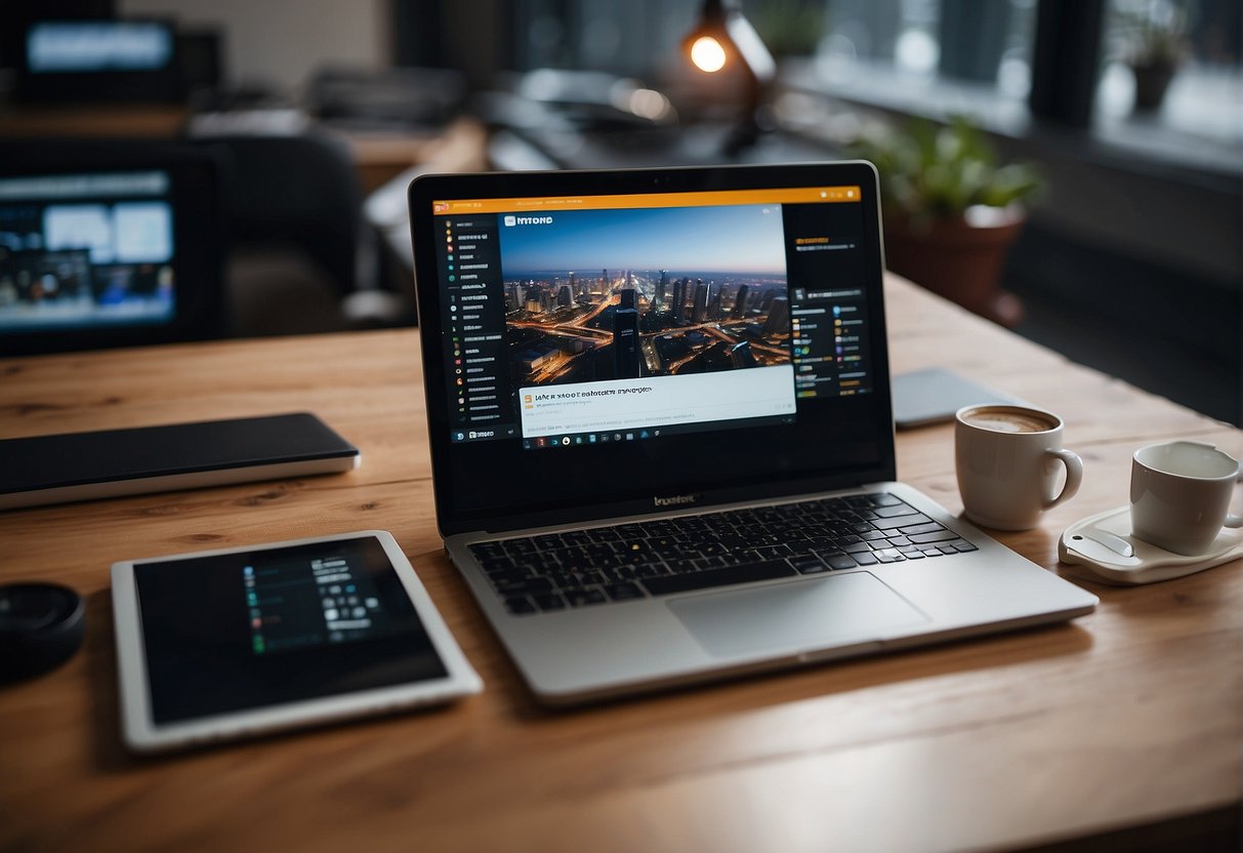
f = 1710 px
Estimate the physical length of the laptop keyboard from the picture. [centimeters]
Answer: 26.9cm
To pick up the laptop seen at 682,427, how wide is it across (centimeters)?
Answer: 33.8cm
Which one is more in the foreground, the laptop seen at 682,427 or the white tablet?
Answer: The white tablet
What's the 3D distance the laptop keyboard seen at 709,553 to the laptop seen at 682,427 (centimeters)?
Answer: 9.1cm
